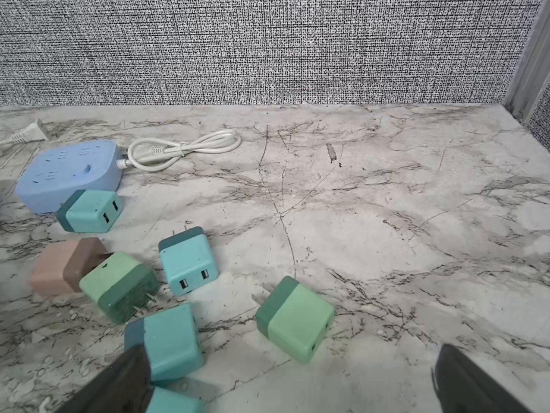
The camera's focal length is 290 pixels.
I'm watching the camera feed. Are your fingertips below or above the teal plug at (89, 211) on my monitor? below
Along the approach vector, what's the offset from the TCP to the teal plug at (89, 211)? 19.7 cm
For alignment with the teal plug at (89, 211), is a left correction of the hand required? yes
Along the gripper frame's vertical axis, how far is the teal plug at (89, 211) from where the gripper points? down by 5.8 cm
